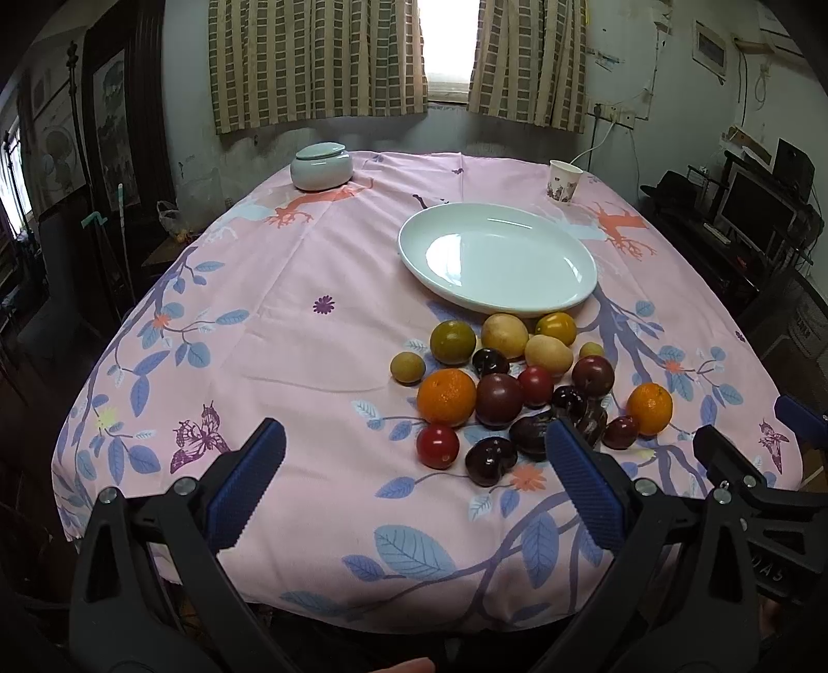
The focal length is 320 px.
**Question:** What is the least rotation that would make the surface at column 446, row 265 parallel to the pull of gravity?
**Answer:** Roughly 90°.

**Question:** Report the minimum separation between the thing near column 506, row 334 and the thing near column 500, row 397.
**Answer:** Roughly 40 mm.

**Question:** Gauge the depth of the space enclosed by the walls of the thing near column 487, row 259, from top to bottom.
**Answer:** Roughly 29 mm.

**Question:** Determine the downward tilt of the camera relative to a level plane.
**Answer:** Roughly 46°.

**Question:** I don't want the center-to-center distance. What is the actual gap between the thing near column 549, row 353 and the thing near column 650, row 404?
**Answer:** Roughly 63 mm.

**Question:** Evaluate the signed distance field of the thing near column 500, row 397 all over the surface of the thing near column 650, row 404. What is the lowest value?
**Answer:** Roughly 105 mm.

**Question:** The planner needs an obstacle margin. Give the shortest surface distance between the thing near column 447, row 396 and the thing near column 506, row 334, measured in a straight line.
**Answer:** Roughly 55 mm.

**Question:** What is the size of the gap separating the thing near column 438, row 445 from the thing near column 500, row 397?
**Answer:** Roughly 26 mm.

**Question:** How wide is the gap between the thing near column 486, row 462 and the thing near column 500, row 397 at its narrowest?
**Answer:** Roughly 18 mm.

